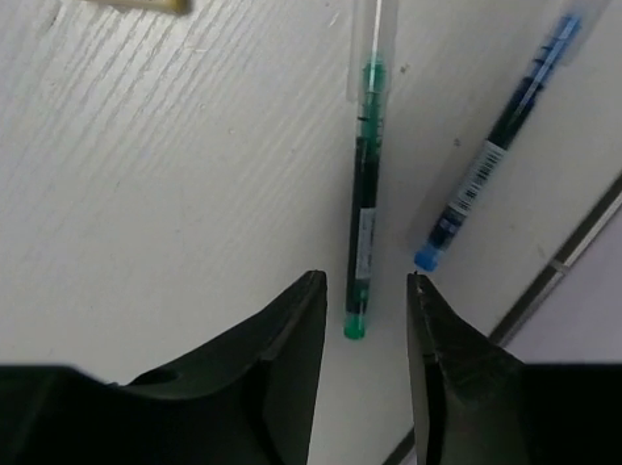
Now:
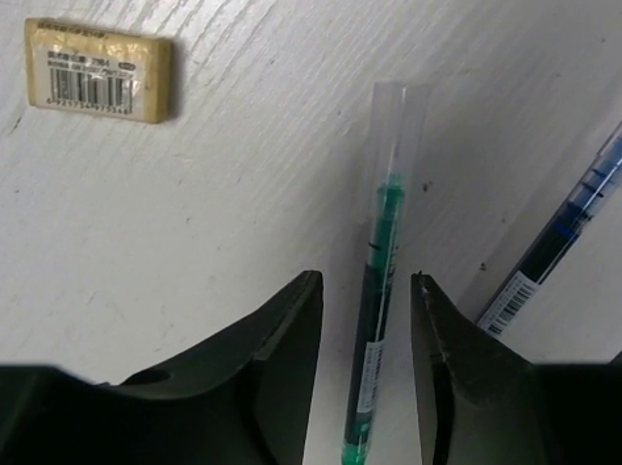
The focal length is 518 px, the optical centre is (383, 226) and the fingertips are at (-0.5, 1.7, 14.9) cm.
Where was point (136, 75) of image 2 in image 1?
out of view
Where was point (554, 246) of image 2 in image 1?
[516, 116]
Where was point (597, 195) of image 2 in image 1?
[550, 67]
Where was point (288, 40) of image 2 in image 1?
out of view
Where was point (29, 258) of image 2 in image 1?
[62, 145]
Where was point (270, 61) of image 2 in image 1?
out of view
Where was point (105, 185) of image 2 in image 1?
[129, 74]
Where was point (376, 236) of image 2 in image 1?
[364, 110]
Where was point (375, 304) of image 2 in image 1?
[366, 173]
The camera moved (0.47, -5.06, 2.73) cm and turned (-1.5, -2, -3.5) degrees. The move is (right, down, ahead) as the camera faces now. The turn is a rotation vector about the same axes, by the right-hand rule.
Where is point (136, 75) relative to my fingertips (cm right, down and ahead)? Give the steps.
Match in image 1: out of view, so can't triangulate
Depth ≈ 13.3 cm
Right of the camera = (x - centre x) × depth / focal length = (136 - 383) × 13.3 / 518 = -6.3 cm
Down from the camera = (y - centre y) × depth / focal length = (75 - 226) × 13.3 / 518 = -3.9 cm
Offset = (right, down, depth) - fingertips = (-6.3, -3.9, 13.3) - (-0.5, 1.7, 14.9) = (-5.8, -5.6, -1.6) cm
Is that point where the fingertips would close? no
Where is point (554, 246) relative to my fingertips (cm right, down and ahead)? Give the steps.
Match in image 1: (516, 116)
Lens distortion: small
Corrected for the turn = (516, 116) rotated by (1.5, 2, 3.5) degrees = (543, 110)
Disparity in y = 110 - 246 = -136 px
Pixels from centre = 110 - 226 = -116 px
Depth = (focal length × move down - pixels from centre × move ahead) / disparity = (518 × (-5.06) - (-116) × 2.73) / (-136) = (-2621.08 - (-316.68)) / (-136) = -2304.4 / (-136) = 16.9 cm
Right of the camera = (x - centre x) × depth / focal length = (554 - 383) × 16.9 / 518 = 5.6 cm
Down from the camera = (y - centre y) × depth / focal length = (246 - 226) × 16.9 / 518 = 0.7 cm
Offset = (right, down, depth) - fingertips = (5.6, 0.7, 16.9) - (-0.5, 1.7, 14.9) = (6.1, -1.0, 2.0) cm
Is that point where the fingertips would close? no
